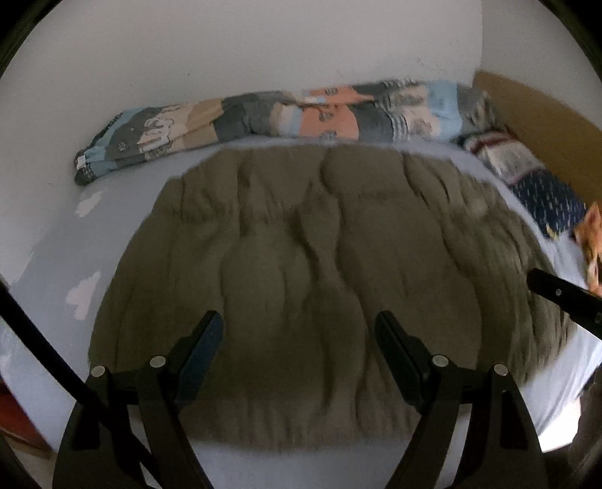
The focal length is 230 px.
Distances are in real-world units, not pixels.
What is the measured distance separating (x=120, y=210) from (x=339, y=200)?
1.717 ft

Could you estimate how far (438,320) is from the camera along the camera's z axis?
0.442ft

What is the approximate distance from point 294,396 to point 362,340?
54mm

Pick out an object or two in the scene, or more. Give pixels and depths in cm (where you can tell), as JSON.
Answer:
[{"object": "olive quilted jacket", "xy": [320, 263], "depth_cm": 16.8}, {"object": "blue bed", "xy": [57, 233]}]

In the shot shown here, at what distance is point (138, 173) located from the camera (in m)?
0.578

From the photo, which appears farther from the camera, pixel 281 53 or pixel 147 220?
pixel 281 53

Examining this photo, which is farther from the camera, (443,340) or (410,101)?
(410,101)

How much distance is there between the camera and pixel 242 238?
19.4cm

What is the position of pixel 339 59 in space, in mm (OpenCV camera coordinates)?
(201, -930, 835)

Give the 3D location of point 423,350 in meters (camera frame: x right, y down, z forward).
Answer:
(0.047, 0.037, 0.073)

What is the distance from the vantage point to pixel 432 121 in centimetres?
60.7

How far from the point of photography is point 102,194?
0.510m

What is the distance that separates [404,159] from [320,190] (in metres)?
0.119

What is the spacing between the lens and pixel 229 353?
136 millimetres

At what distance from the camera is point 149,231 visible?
0.224 m

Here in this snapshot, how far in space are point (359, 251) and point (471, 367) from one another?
12.8 centimetres

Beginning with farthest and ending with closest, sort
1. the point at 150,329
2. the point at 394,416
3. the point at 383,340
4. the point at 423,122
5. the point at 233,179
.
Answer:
1. the point at 423,122
2. the point at 233,179
3. the point at 150,329
4. the point at 394,416
5. the point at 383,340

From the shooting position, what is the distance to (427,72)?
0.837 metres
